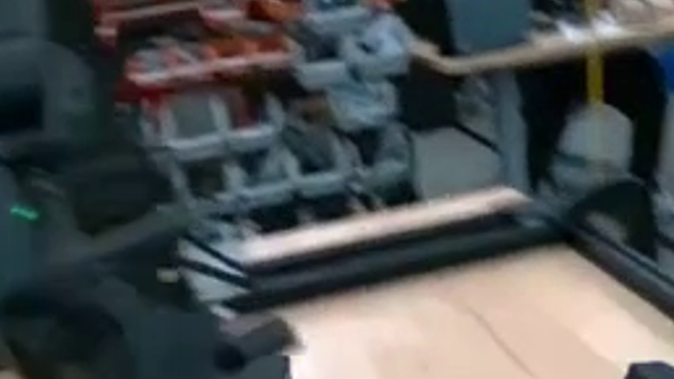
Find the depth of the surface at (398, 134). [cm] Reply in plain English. It's about 238 cm away.
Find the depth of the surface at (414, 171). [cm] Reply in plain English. It's about 244 cm away.
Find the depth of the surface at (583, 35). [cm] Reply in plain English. It's about 232 cm away.
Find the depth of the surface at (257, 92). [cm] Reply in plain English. It's about 232 cm away.
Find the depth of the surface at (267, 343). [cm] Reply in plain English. It's about 41 cm away.
